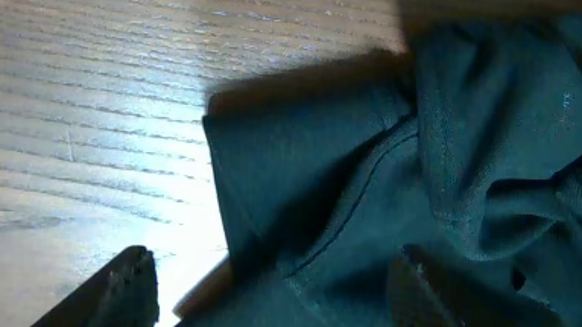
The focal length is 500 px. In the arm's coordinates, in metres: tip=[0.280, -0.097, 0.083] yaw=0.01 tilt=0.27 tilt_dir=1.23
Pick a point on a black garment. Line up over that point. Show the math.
Black garment: at (549, 158)
Spot straight below the gripper: (251, 142)
Offset right in the image ≈ 0.097 m
Offset up in the image ≈ 0.000 m
Image right, in the arm's axes = (cos(yaw), sin(yaw)) = (cos(0.01), sin(0.01)) = (1.000, 0.010)
Image up, in the arm's axes = (-sin(yaw), cos(yaw)) = (-0.010, 1.000)
Move = offset right × image right + offset up × image up = 0.097 × (1.000, 0.010) + 0.000 × (-0.010, 1.000) = (0.097, 0.001) m
Goal = tip + move = (0.280, -0.097) + (0.097, 0.001) = (0.377, -0.096) m
Distance to move = √(0.097² + 0.001²) = 0.097 m
Lined up before moving (within 0.02 m)? 0.097 ≥ 0.02, so no
